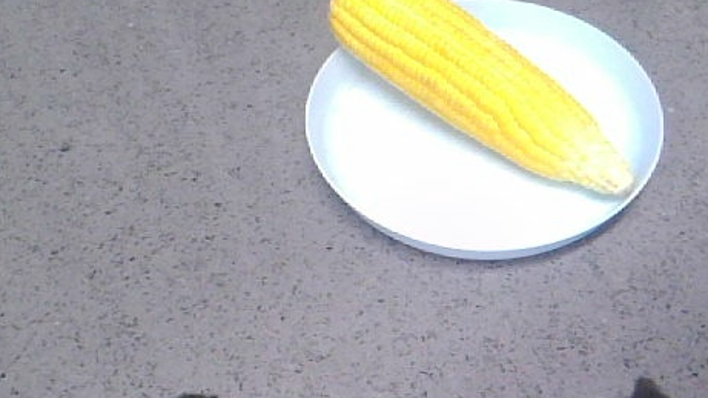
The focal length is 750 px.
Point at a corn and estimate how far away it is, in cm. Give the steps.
Pixel: (390, 20)
Edge pixels: (454, 126), (510, 47)
Apparent span = sqrt((510 - 454)^2 + (126 - 47)^2) = 97 px
Real span: about 4.6 cm
Depth = focal length * real span / apparent span = 750 * 4.6 / 97 = 35.6 cm
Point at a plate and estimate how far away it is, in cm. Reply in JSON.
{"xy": [418, 179], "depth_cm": 38.3}
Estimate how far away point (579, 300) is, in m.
0.35
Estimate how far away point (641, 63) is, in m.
0.44
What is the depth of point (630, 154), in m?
0.39
